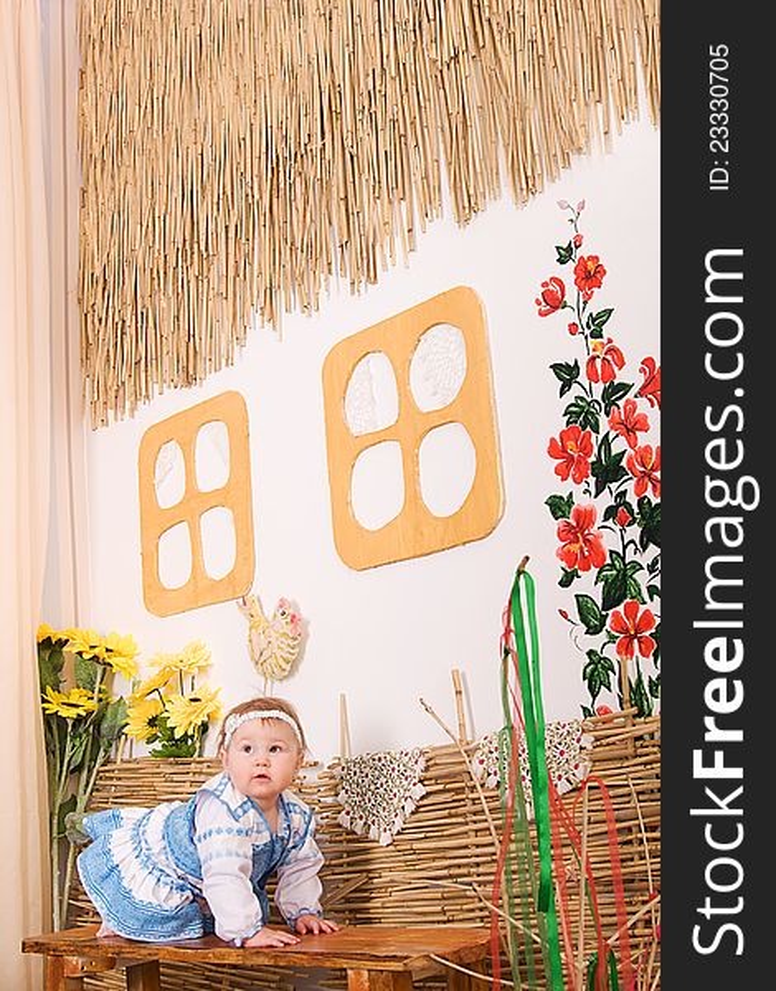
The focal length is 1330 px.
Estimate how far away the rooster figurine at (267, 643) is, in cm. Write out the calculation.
Edges: (249, 593), (271, 690)
Actual size ~ 17.4 cm
Size in pixels = sqrt((271 - 249)**2 + (690 - 593)**2) = 99 px
Depth = focal length * actual size / size in pixels = 1330 * 17.4 / 99 = 233.8 cm
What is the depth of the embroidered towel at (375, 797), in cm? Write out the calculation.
Edges: (383, 752), (383, 846)
Actual size ~ 14.4 cm
Size in pixels = 846 - 752 = 94 px
Depth = focal length * actual size / size in pixels = 1330 * 14.4 / 94 = 203.7 cm
